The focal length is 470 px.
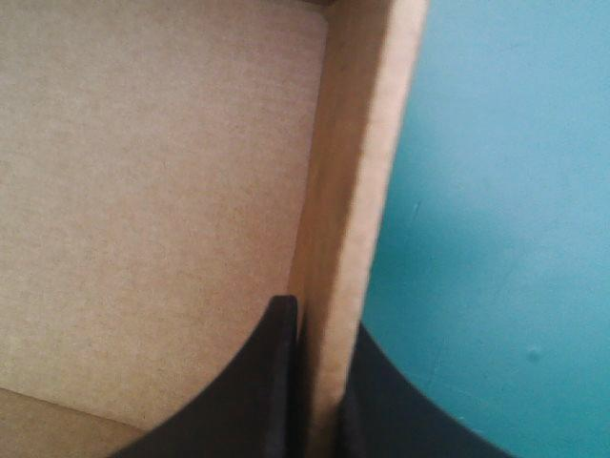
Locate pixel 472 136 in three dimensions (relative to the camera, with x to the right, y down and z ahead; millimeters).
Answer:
(57, -24, 161)

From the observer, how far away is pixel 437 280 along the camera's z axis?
0.17 m

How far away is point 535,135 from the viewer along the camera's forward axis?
0.16 metres

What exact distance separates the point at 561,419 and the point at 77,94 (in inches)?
8.18

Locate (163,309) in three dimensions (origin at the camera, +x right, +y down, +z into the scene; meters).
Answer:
(-0.053, 0.039, 0.178)

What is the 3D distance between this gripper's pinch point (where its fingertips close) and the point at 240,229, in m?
0.06

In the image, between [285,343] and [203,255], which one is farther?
[203,255]

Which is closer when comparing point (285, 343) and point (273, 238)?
point (285, 343)

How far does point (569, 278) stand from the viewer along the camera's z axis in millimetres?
164

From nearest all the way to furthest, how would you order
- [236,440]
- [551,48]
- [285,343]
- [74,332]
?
[236,440] → [285,343] → [551,48] → [74,332]

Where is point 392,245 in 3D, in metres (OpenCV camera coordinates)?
(0.032, 0.014, 0.170)

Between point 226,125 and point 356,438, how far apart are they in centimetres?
12.1

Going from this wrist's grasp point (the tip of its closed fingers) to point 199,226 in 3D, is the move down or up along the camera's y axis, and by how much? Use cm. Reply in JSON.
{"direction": "up", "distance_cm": 2.5}

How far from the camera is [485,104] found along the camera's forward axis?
0.522 ft

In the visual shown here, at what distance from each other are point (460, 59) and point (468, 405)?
0.407ft

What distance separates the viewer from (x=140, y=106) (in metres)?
0.17

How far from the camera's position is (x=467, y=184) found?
0.538 ft

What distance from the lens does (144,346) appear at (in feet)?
0.59

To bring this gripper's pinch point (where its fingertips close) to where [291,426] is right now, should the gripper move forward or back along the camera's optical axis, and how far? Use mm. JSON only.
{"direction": "back", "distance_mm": 29}

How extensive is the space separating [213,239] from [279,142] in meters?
0.04

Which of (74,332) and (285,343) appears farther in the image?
(74,332)

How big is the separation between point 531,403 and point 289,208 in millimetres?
113

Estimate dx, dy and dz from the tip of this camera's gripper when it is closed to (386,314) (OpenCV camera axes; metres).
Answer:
(0.029, 0.007, 0.051)

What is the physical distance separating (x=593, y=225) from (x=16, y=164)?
8.00 inches

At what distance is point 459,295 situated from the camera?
0.557 ft

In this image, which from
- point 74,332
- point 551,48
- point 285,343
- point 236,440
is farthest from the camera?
point 74,332

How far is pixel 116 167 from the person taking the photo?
170 mm
